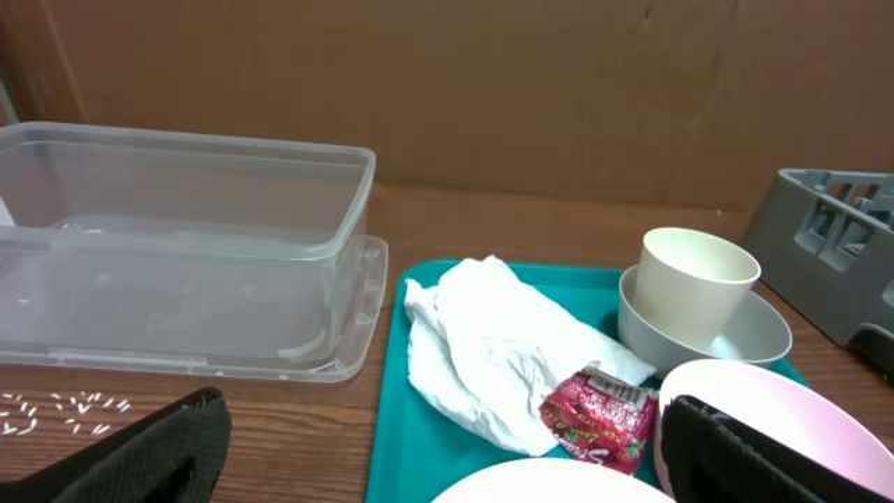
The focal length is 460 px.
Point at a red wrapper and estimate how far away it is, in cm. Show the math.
Location: (601, 417)
Edges: (547, 398), (649, 438)
Size in pixels = sqrt((649 - 547)**2 + (438 - 398)**2) = 110 px
Actual size ~ 6.1 cm
Distance from the camera = focal length * actual size / size in pixels = 460 * 6.1 / 110 = 25.5 cm
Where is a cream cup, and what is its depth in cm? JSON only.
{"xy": [694, 280], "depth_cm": 29.3}
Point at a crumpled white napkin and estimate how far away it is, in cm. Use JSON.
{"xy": [481, 355], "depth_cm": 30.6}
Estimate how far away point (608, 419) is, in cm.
26.2
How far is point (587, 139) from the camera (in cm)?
58.3
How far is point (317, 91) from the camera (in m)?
0.55
